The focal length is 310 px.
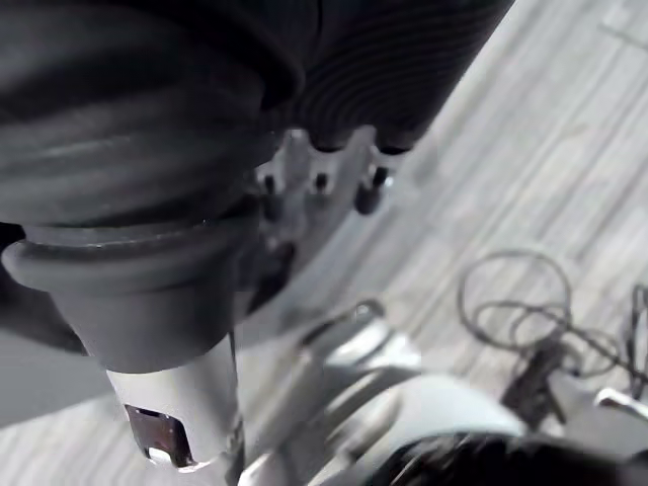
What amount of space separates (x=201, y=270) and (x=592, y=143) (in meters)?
0.770

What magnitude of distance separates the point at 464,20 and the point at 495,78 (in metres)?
0.721

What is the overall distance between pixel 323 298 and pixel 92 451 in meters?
0.575

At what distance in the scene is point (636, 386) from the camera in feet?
1.636

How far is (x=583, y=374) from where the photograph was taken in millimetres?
521

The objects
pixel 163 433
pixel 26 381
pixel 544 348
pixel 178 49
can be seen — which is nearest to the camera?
pixel 178 49

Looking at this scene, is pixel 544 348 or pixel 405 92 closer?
pixel 405 92

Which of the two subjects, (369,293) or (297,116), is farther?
(369,293)

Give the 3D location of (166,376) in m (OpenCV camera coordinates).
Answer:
(-0.031, 0.026, 0.065)

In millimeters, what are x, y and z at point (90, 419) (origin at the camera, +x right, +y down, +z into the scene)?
(-472, 346, 640)

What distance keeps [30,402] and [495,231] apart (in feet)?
2.182

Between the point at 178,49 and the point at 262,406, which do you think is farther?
the point at 262,406

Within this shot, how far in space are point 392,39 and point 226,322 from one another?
2.82 inches

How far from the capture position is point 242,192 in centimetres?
6.0

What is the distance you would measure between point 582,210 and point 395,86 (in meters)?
0.666

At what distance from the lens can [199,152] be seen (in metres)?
0.048

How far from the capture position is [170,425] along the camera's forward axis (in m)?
0.075

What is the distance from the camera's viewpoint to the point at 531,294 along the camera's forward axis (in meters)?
0.555

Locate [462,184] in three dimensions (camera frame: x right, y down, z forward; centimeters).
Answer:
(29.3, -14.0, 60.8)

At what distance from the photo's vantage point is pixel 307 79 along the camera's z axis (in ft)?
0.238

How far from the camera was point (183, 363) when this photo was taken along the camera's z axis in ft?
0.210

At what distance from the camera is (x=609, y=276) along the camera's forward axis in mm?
531

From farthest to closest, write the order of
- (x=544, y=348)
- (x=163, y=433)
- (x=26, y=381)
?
(x=544, y=348), (x=26, y=381), (x=163, y=433)
